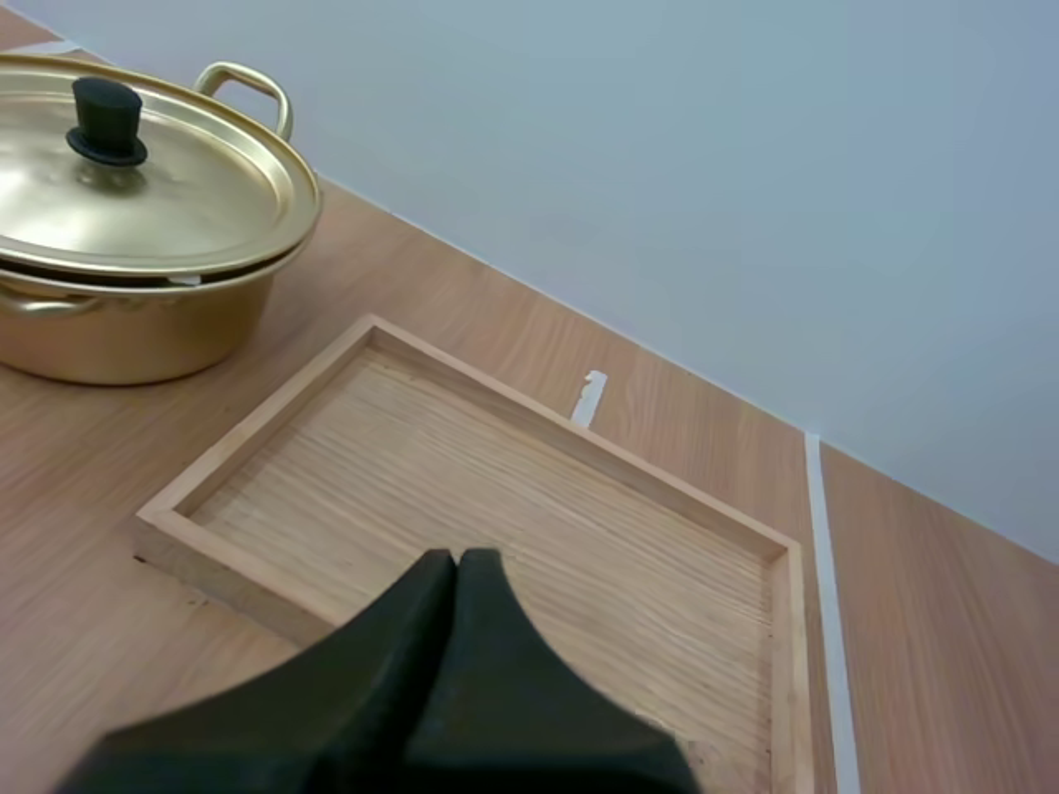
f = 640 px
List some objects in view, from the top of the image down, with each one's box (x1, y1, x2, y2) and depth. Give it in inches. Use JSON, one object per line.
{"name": "gold pot lid", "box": [0, 55, 321, 278], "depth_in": 10.0}
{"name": "gold pot", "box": [0, 56, 323, 384], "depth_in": 9.7}
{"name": "wooden tray", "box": [137, 318, 812, 794], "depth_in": 11.8}

